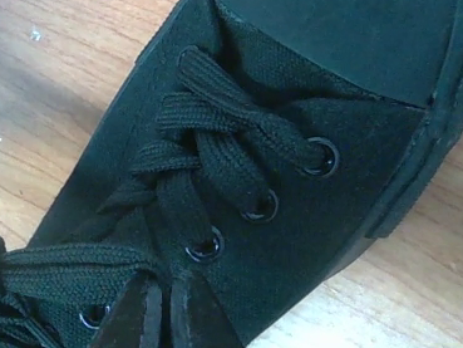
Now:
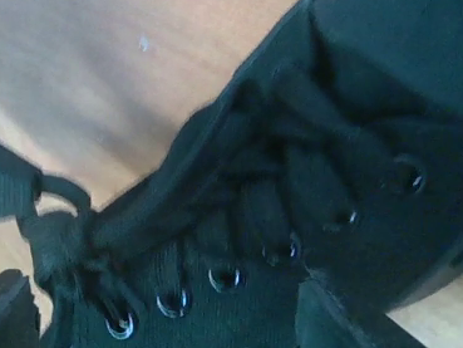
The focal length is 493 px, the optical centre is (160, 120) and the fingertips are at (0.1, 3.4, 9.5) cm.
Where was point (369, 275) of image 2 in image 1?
[292, 259]
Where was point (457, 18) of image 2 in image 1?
out of view
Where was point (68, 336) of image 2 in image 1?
out of view
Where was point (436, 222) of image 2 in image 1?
[350, 199]
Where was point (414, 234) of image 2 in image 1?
[331, 212]
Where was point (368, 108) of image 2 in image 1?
[277, 89]
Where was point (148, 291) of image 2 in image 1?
[69, 308]
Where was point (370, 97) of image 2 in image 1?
[278, 77]
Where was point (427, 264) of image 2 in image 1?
[344, 239]
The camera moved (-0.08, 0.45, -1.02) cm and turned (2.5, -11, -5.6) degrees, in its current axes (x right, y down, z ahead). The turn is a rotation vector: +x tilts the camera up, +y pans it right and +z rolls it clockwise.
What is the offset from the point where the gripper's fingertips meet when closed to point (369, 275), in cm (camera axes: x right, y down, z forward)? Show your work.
In image 1: (292, 259)
Lens distortion: small
With the camera's turn undone = (292, 259) rotated by (-2.5, 11, 5.6) degrees = (386, 312)
Disparity in y = 312 − 275 = 37 px
Pixels from centre = 312 − 120 = 192 px
Depth = (focal length × move down − pixels from centre × move ahead) ÷ disparity = (493 × 0.45 − 192 × (-1.02)) ÷ 37 = (221.85 − (-195.84)) ÷ 37 = 417.69 ÷ 37 = 11.3 cm
Right of the camera = (x − centre x) × depth ÷ focal length = (369 − 160) × 11.3 ÷ 493 = 4.8 cm
Down from the camera = (y − centre y) × depth ÷ focal length = (275 − 120) × 11.3 ÷ 493 = 3.6 cm
From the fingertips = (right, down, depth) − fingertips = (4.8, 3.6, 11.3) − (0.1, 3.4, 9.5) = (4.7, 0.2, 1.8) cm
Between the fingers? no
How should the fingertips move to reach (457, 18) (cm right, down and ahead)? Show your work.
In image 1: out of view, so can't triangulate
Depth ≈ 11.2 cm
Right of the camera = (x − centre x) × depth ÷ focal length = (457 − 160) × 11.2 ÷ 493 = 6.7 cm
Down from the camera = (y − centre y) × depth ÷ focal length = (18 − 120) × 11.2 ÷ 493 = -2.3 cm
From the fingertips = (right, down, depth) − fingertips = (6.7, -2.3, 11.2) − (0.1, 3.4, 9.5) = (6.6, -5.7, 1.7) cm
Between the fingers? no
